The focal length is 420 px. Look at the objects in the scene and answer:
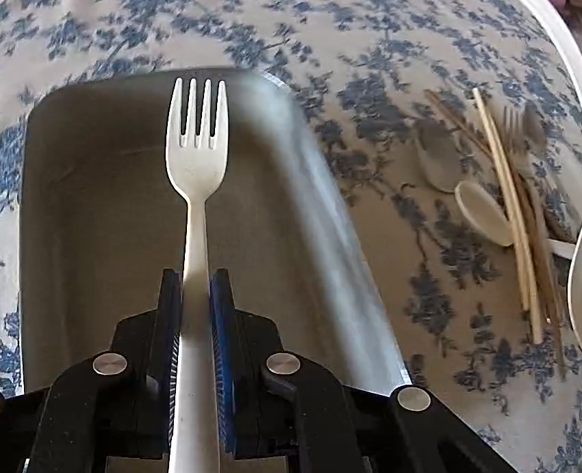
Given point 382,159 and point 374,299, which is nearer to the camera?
point 374,299

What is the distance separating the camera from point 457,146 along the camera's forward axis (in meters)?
0.283

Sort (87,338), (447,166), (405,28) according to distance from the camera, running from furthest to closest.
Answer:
(405,28), (447,166), (87,338)

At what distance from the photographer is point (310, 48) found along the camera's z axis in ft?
0.986

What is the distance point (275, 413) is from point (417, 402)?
0.028m

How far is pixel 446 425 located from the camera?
2.78 inches

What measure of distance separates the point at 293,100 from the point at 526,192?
191 millimetres

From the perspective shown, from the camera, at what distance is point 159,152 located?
215mm

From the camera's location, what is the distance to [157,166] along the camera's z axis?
8.34 inches

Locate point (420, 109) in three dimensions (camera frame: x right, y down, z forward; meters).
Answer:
(0.100, -0.090, 0.295)

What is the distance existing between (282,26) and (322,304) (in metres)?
0.228

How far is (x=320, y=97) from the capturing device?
10.79 inches

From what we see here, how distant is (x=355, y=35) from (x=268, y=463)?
0.315 meters

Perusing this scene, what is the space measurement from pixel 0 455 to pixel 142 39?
0.285m

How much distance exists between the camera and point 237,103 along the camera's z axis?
0.668 feet

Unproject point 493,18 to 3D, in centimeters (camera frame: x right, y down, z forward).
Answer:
(26.8, -25.1, 43.0)

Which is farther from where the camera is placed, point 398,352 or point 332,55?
point 332,55

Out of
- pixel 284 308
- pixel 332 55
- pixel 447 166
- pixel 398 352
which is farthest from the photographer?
pixel 332 55

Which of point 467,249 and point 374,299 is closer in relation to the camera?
point 374,299

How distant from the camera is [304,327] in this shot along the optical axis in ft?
0.632

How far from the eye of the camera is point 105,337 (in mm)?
167

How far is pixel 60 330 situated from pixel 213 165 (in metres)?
0.095

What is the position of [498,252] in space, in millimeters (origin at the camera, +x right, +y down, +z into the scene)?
(133, 14, 245)
